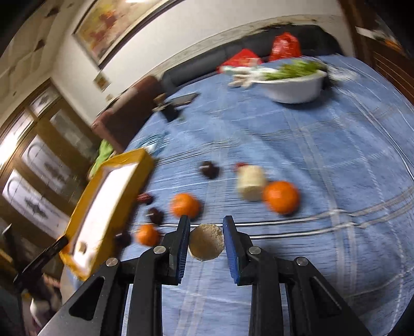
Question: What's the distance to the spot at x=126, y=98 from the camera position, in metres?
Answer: ~1.274 metres.

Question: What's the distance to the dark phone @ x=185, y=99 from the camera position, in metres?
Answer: ~0.541 metres.

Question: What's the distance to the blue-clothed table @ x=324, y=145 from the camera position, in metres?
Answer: ~0.172 metres.

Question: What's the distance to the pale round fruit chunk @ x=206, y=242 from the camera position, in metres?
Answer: ~0.094 metres.

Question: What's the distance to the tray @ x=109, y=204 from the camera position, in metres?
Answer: ~0.339 metres.

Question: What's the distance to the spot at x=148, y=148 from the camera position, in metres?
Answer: ~0.424 metres.

